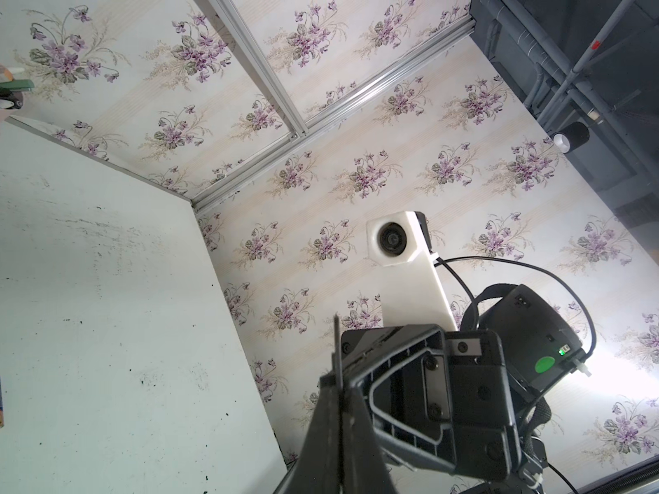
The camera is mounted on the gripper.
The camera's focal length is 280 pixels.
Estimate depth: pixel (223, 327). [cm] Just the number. 69.1
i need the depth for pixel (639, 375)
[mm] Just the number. 552
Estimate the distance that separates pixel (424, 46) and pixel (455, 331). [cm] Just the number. 87.0
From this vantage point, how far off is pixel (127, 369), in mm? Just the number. 443
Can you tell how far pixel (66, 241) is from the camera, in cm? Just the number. 45.6
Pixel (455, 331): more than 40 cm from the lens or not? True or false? false
